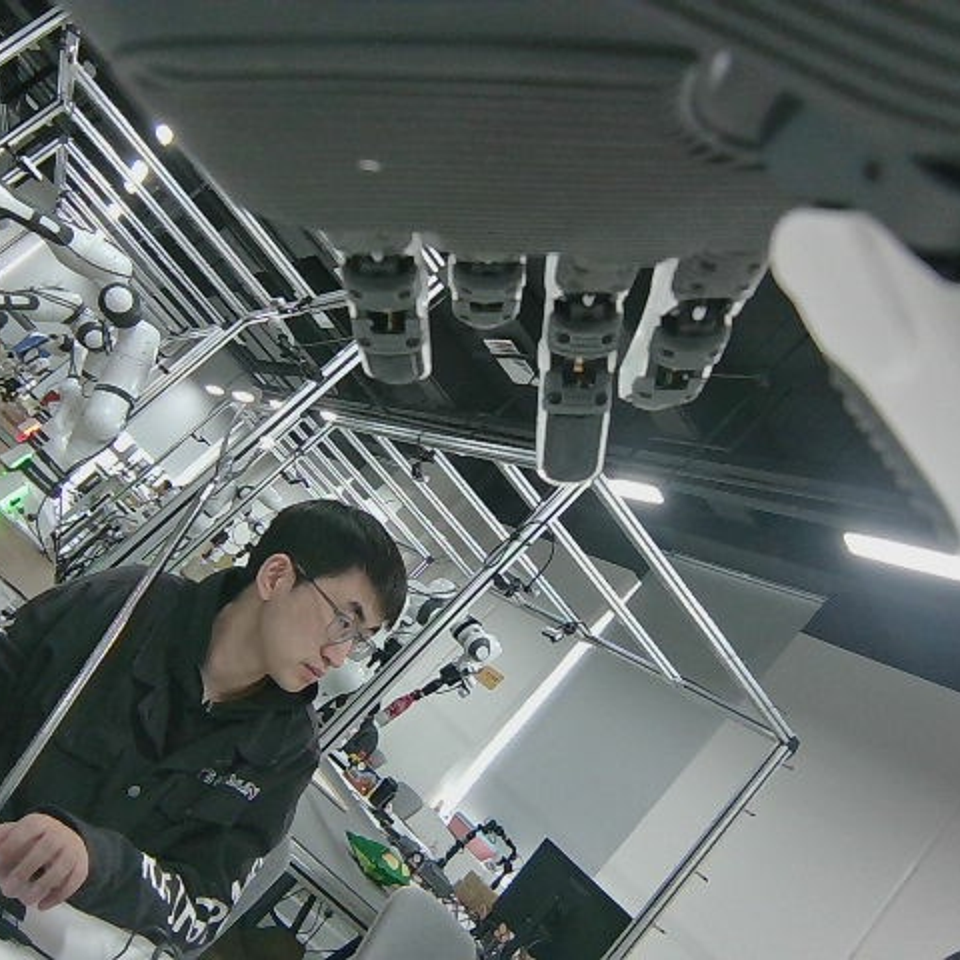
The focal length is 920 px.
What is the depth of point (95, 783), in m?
1.160
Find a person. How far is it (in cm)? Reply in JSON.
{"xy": [191, 741], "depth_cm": 122.0}
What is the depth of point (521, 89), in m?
0.077
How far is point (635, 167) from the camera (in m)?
0.085
